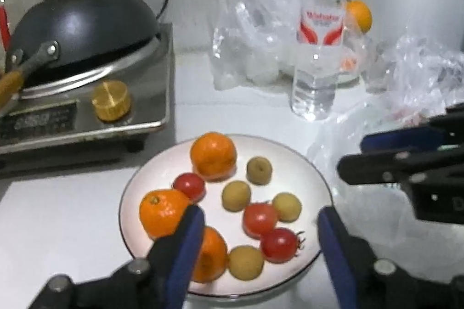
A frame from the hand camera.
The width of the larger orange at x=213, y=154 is 4 cm.
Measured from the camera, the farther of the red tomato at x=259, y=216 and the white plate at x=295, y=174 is the white plate.
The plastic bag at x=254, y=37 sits 40 cm from the camera.
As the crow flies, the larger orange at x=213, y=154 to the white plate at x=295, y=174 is 8 cm.
